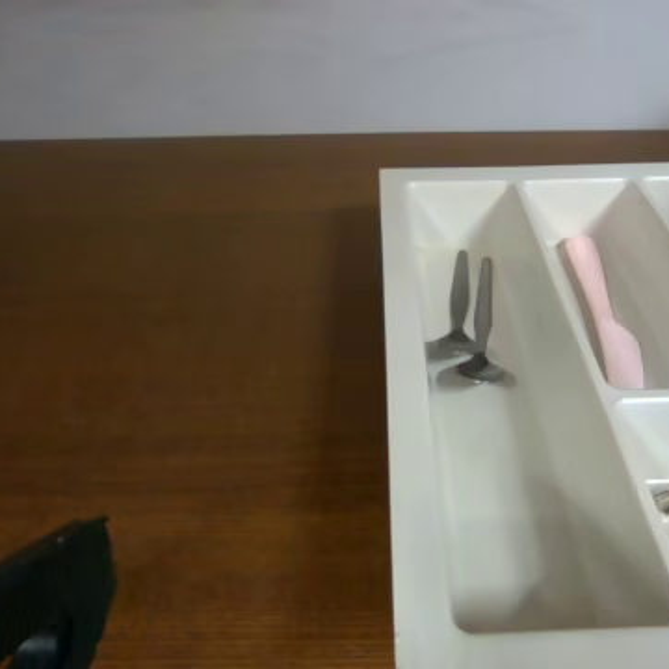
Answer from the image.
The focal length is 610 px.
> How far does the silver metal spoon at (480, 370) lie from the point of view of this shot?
33.2 cm
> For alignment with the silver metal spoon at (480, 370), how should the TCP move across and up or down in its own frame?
4.3 cm right, then 9.1 cm down
